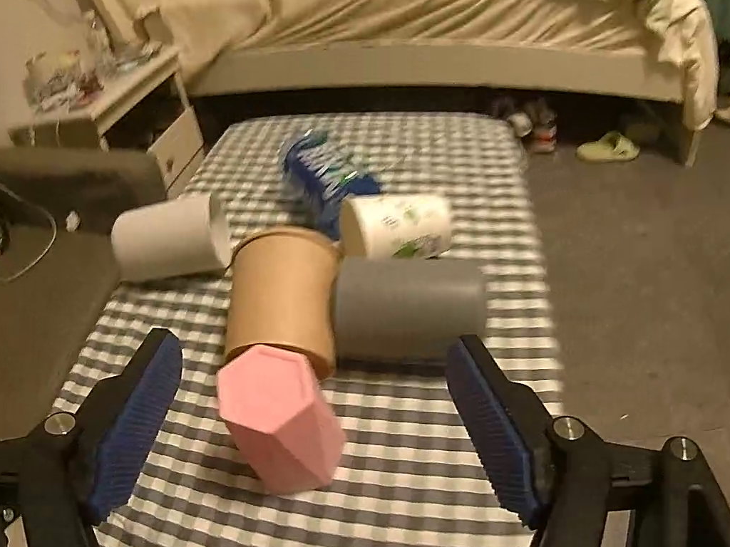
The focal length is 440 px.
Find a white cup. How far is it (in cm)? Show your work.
Location: (377, 226)
Edge pixels: (340, 226), (451, 226)
Apparent size = 451 - 340 = 111 px
Physical size ≈ 9.2 cm
Depth = focal length · physical size / apparent size = 440 · 9.2 / 111 = 36.5 cm
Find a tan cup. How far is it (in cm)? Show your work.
Location: (281, 268)
Edge pixels: (231, 296), (329, 305)
Apparent size = √((329 - 231)² + (305 - 296)²) = 98 px
Physical size ≈ 6.7 cm
Depth = focal length · physical size / apparent size = 440 · 6.7 / 98 = 30.1 cm
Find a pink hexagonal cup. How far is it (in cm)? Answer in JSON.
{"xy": [281, 425], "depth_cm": 19.0}
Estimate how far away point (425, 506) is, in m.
0.22
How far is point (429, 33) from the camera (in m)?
1.18
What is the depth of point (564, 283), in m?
0.93
